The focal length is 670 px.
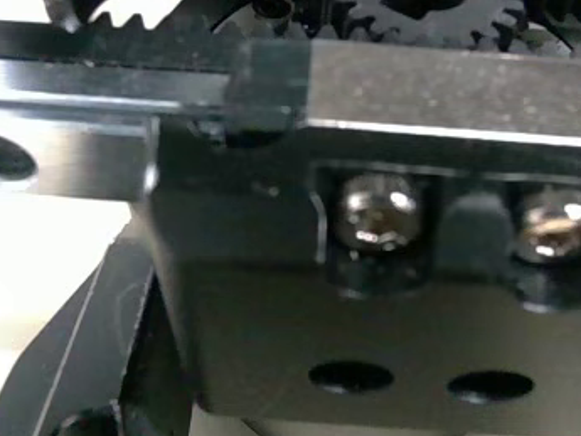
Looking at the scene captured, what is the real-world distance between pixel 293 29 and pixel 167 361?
35 millimetres

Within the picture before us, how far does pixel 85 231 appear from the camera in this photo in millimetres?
110

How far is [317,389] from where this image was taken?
0.05m

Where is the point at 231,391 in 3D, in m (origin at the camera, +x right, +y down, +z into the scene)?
(-0.005, 0.014, 0.053)

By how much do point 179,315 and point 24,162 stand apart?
0.02 m

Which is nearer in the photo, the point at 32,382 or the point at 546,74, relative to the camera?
the point at 546,74

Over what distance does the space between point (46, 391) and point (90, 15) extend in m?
0.03

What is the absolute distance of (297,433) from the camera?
0.268ft

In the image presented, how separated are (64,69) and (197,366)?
0.079ft

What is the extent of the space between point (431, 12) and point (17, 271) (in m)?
0.08

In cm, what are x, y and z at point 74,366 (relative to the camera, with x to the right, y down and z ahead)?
(-2.0, 1.3, 6.2)

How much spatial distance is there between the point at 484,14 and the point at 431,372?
28mm

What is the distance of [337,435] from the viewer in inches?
3.16

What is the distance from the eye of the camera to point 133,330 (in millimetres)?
63

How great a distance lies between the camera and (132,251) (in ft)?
0.23

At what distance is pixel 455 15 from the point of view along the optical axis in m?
0.05

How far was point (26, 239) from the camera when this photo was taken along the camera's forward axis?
0.11 metres

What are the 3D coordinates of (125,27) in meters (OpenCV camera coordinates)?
(-0.013, -0.015, 0.050)

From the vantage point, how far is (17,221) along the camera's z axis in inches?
4.39
